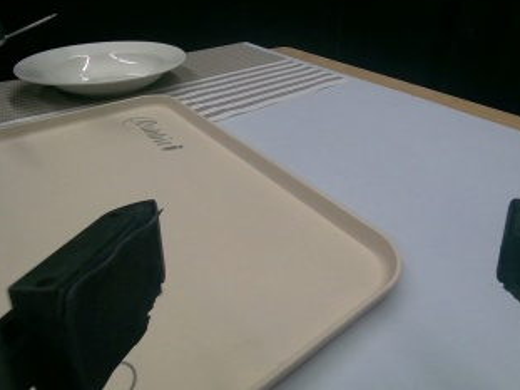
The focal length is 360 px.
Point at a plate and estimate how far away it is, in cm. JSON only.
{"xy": [111, 67], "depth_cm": 53.9}
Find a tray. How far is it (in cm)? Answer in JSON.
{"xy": [281, 266], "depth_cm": 22.9}
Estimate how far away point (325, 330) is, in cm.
18.2
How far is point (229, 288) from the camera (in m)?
0.214
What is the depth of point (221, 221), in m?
0.265
